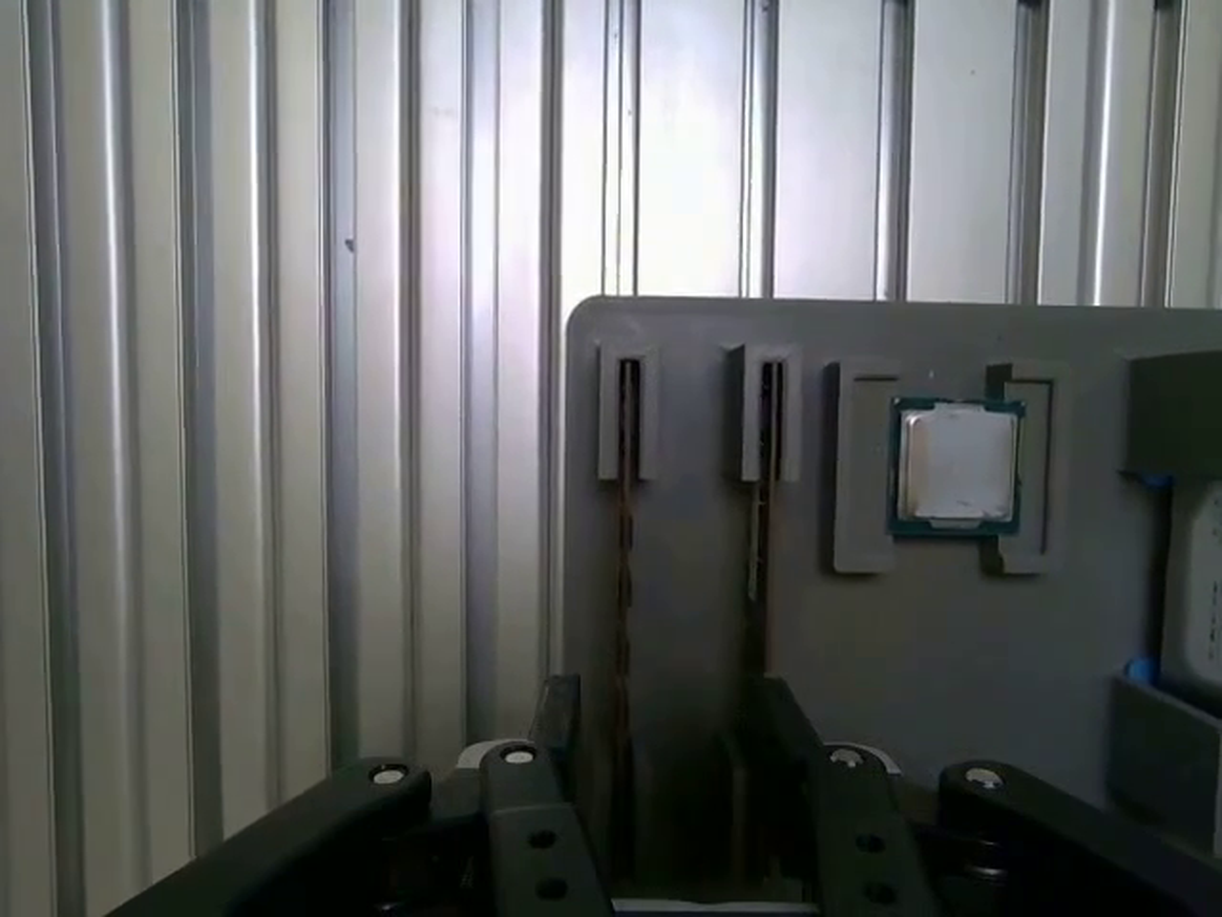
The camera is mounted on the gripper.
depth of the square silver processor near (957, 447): 20.1 cm
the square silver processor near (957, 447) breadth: 3.2 cm
